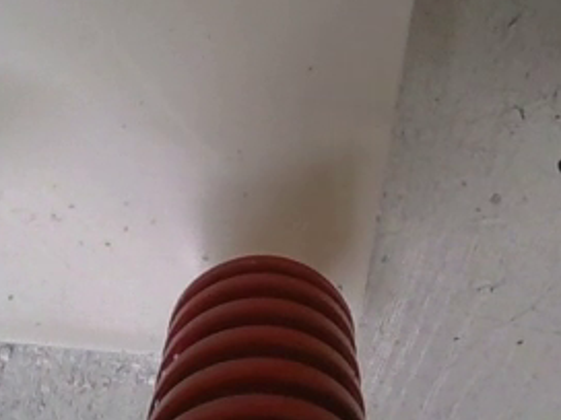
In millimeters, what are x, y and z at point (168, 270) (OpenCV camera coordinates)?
(-22, 12, 154)

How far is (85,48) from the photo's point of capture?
0.457ft

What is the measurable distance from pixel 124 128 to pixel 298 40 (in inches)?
1.37

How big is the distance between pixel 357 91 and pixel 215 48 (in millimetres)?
27

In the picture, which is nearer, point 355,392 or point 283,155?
point 355,392

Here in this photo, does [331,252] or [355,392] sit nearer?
[355,392]

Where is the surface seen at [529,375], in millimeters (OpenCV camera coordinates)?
(53, 35, 175)

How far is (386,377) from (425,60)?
0.068m

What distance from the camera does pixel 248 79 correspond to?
144mm

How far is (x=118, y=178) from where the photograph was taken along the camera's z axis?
0.147 m

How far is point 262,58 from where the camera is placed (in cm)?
14.3

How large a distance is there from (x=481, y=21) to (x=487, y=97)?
0.014 m

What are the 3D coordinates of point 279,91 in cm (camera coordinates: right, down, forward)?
(0.0, -2.1, 14.5)

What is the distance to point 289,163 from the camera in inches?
5.91

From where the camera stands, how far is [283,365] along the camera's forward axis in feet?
0.311

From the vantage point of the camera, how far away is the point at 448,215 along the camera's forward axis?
0.521ft

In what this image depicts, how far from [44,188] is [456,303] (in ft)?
0.281

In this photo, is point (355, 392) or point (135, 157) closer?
point (355, 392)

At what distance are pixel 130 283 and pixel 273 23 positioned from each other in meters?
0.056

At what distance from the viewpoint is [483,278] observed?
0.165 m

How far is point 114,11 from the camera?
138 mm
